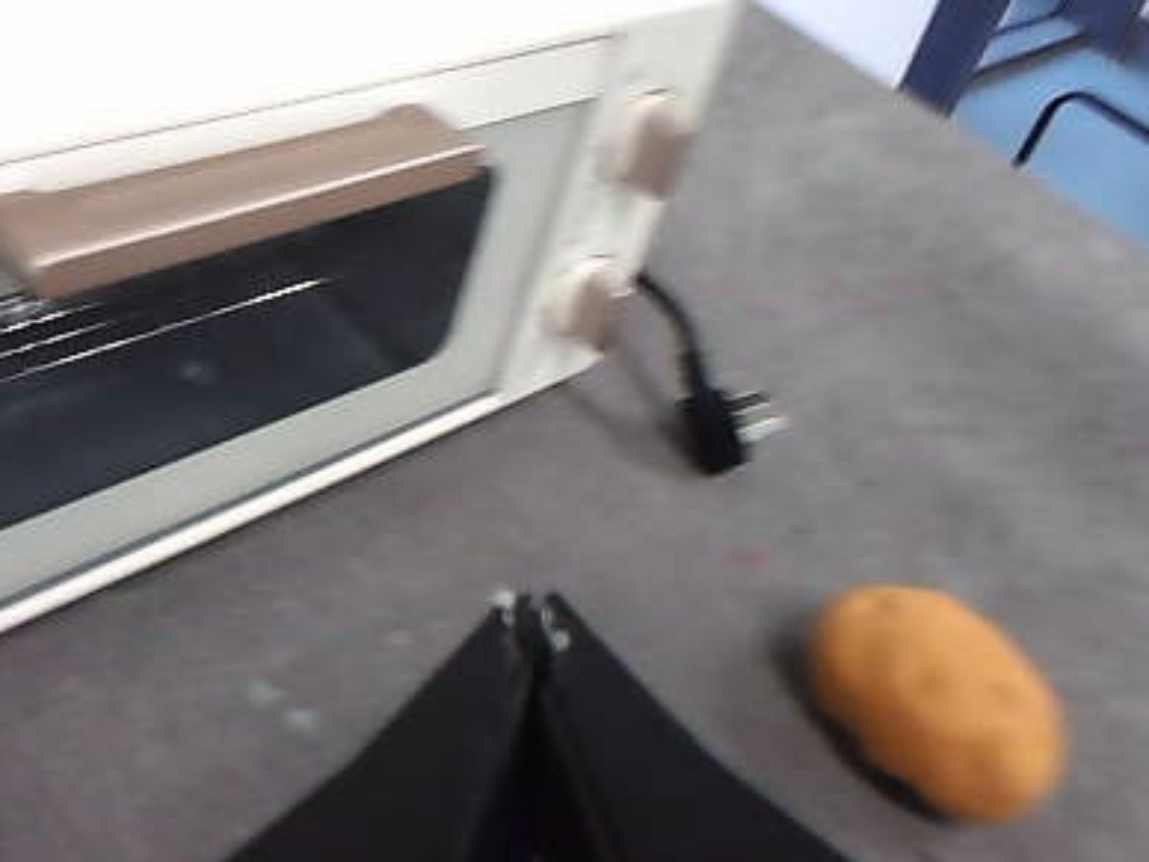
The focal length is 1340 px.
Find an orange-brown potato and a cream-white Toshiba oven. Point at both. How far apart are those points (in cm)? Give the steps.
Orange-brown potato: at (931, 694), depth: about 46.1 cm
Cream-white Toshiba oven: at (99, 176), depth: about 31.7 cm
Offset in the image plane: about 28.5 cm
Depth offset = 46.1 - 31.7 = 14.4 cm
Straight-line distance = sqrt(offset in the image plane^2 + depth offset^2) = sqrt(28.5^2 + 14.4^2) = 31.9 cm
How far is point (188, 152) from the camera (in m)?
0.332
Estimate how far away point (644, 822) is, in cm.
8.7
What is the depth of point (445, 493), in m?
0.541
